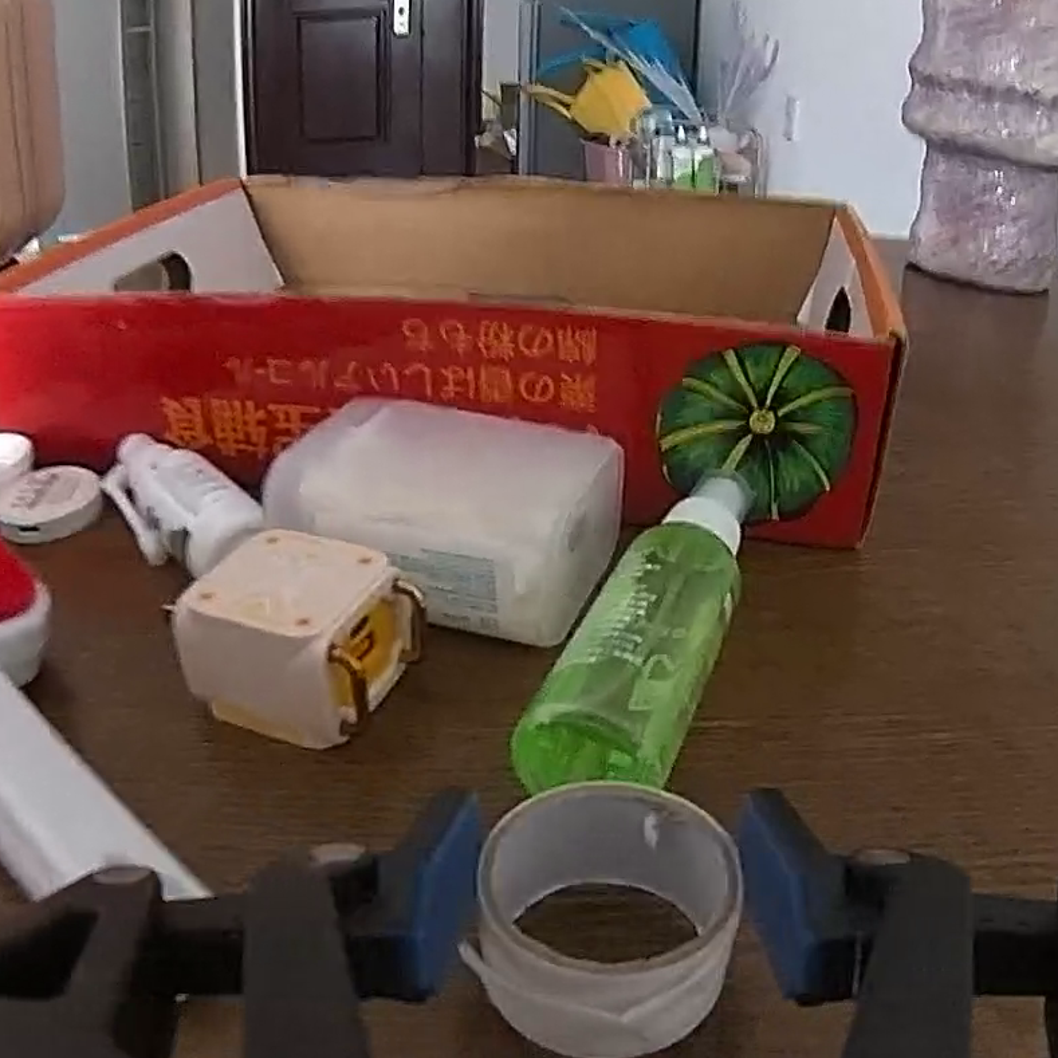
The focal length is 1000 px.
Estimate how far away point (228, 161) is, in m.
4.227
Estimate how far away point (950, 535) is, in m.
0.327
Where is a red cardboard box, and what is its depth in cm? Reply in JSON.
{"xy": [455, 389], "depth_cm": 30.0}
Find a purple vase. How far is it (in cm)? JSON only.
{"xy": [1005, 133], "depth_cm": 56.8}
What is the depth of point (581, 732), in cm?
19.6
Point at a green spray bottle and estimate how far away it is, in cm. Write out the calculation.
Pixel: (629, 649)
Edges: (594, 600), (712, 673)
Size in pixels = √((712 - 594)² + (673 - 600)²) = 139 px
Actual size ≈ 3.2 cm
Distance = focal length × actual size / size in pixels = 1000 × 3.2 / 139 = 23.0 cm
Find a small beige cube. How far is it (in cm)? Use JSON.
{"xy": [294, 642], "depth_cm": 20.8}
